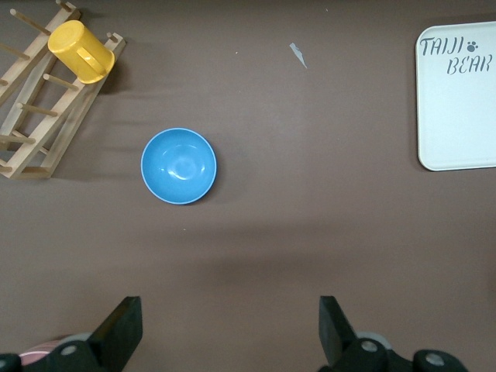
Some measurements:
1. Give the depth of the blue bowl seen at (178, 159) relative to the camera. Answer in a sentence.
In this image, the depth of the blue bowl is roughly 564 millimeters.
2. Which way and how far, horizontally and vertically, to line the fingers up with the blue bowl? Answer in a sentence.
To face the blue bowl head-on, the hand should translate 125 millimeters left and 83 millimeters up.
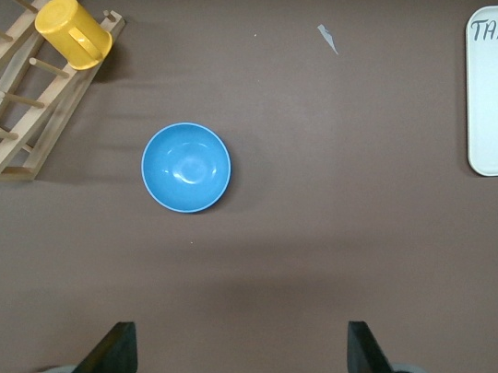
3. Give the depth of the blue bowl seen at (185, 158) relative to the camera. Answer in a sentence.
In this image, the depth of the blue bowl is roughly 568 millimeters.
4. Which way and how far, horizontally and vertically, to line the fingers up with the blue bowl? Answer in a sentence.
To face the blue bowl head-on, the hand should translate 118 millimeters left and 83 millimeters up.
